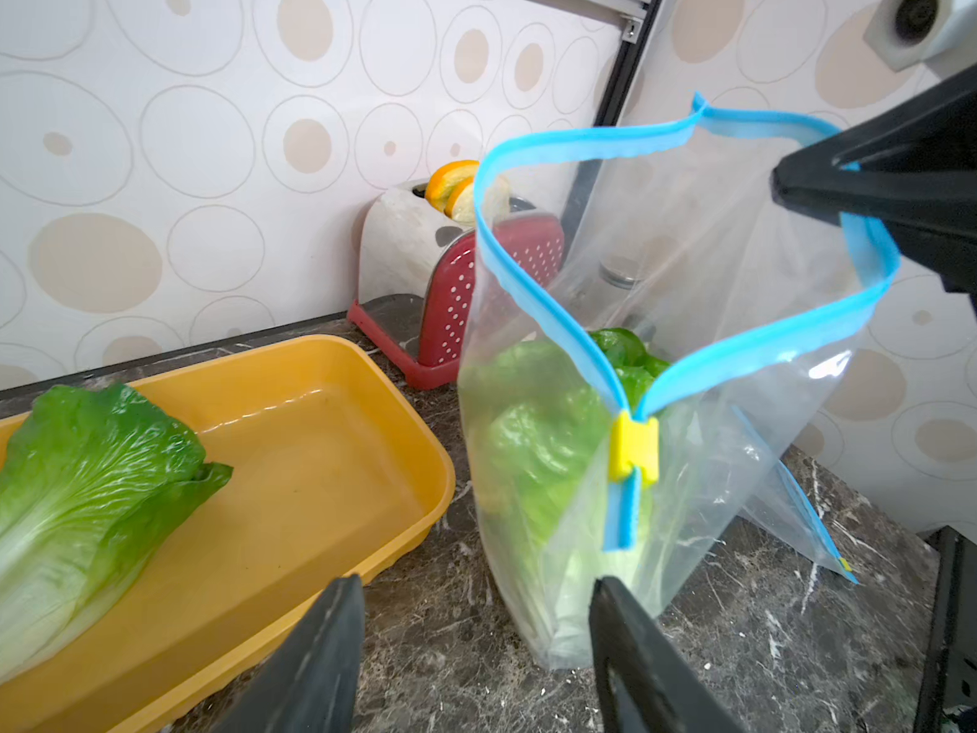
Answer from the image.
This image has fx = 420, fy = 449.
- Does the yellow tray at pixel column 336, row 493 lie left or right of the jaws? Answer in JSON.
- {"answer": "left"}
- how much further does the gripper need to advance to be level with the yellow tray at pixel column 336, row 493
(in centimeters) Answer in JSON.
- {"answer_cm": 24}
